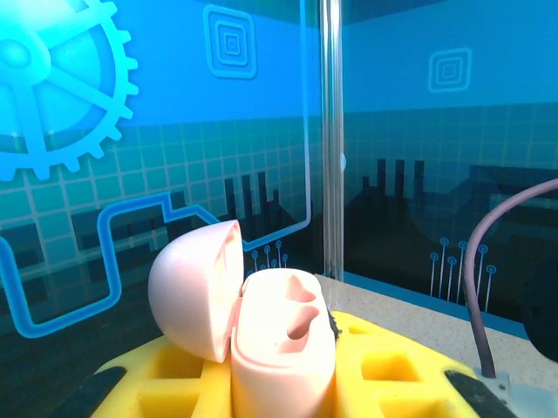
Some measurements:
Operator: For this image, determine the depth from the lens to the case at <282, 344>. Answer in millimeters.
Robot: about 70mm
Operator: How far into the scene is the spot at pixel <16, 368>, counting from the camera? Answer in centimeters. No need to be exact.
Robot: about 42cm
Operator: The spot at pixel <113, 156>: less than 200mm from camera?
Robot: nope
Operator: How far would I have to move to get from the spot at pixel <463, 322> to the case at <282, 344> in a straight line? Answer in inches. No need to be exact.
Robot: about 28in
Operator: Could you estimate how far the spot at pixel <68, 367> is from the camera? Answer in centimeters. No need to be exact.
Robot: about 47cm
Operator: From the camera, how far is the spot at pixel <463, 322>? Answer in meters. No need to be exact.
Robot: about 0.65m
